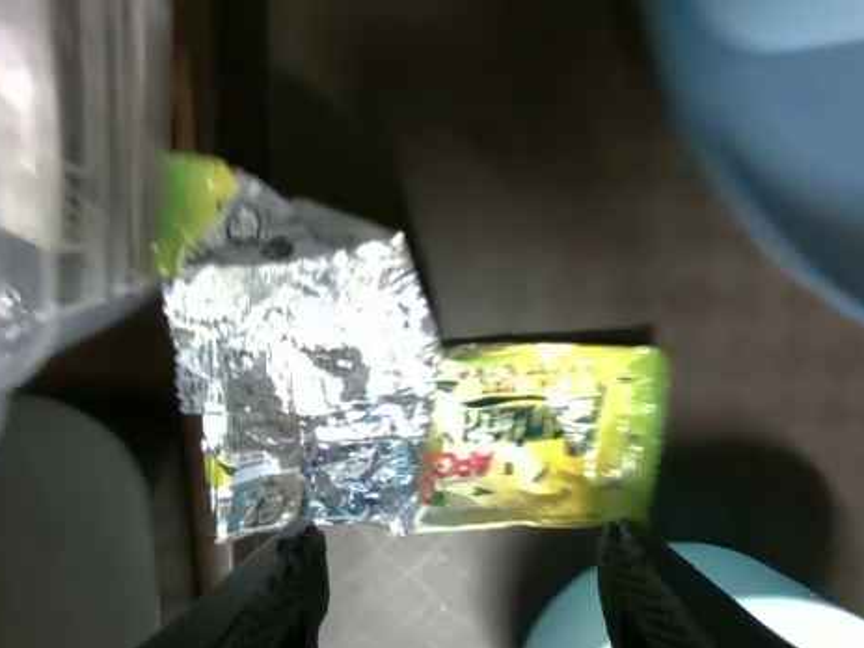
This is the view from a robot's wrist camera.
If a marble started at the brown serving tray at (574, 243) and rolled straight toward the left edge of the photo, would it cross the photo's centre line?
Yes.
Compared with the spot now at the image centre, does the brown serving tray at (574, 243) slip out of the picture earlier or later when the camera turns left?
Earlier.
